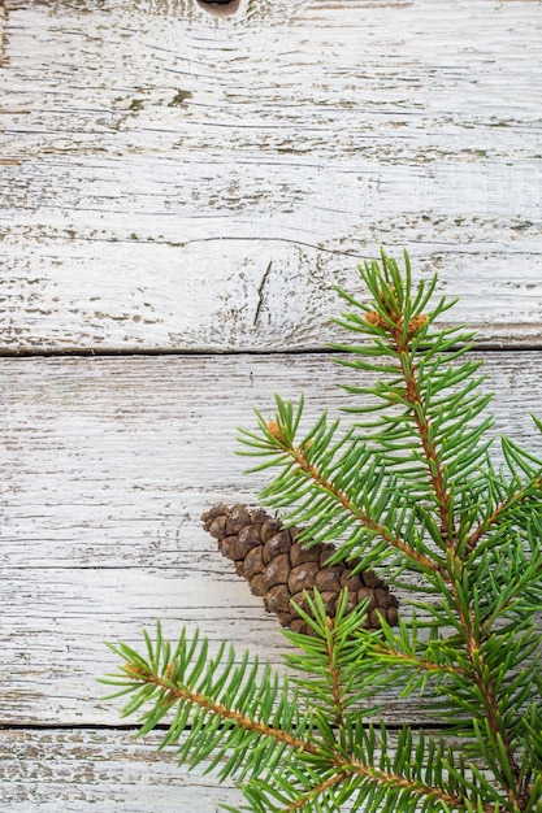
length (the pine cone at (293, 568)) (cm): 7.3
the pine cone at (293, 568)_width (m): 0.029
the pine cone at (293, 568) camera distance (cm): 48.9
